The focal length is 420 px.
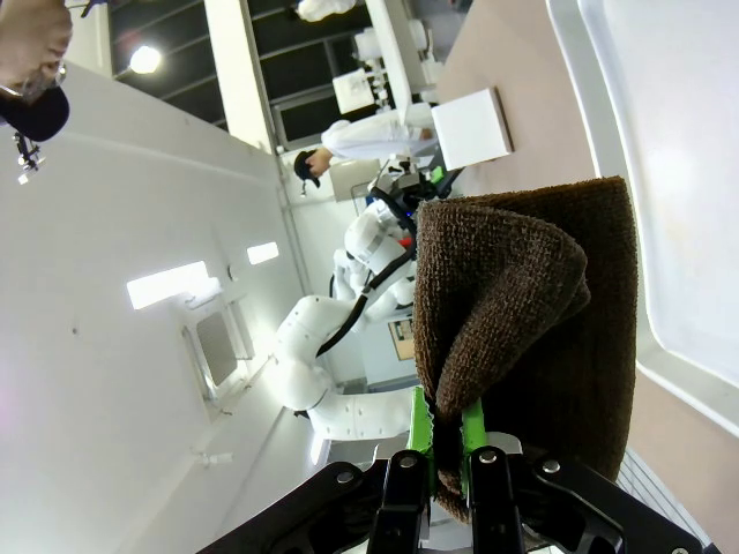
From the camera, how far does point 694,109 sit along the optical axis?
188 millimetres

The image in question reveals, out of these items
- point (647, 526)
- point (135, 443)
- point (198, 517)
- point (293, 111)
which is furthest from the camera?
point (293, 111)

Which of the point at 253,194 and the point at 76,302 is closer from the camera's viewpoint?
the point at 76,302

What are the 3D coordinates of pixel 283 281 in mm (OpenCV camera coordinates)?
(-946, -103, 4927)

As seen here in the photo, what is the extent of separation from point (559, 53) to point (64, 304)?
2010 mm

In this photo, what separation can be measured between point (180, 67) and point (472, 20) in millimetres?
5785

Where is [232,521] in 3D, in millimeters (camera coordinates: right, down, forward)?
(-871, 1543, 2430)

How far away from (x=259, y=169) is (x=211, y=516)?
13.524ft

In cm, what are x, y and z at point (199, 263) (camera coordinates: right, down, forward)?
(-124.6, -19.8, 303.6)

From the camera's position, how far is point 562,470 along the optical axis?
3.44 inches

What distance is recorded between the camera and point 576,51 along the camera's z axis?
0.935 ft

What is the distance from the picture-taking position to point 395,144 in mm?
2362

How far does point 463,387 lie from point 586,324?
55 millimetres

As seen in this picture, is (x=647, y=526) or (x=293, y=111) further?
(x=293, y=111)

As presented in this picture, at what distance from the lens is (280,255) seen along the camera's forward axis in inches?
199.16

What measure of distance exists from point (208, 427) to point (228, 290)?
1.233 m

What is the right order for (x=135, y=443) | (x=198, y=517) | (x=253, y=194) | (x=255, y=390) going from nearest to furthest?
(x=135, y=443)
(x=198, y=517)
(x=255, y=390)
(x=253, y=194)

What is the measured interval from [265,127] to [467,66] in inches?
201.88

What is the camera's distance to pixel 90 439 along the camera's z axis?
60.25 inches

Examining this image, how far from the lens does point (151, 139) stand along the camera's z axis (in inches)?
104.62

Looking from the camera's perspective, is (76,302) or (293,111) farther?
(293,111)

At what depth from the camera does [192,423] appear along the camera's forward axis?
7.886 feet

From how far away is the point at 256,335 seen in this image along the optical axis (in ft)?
12.470
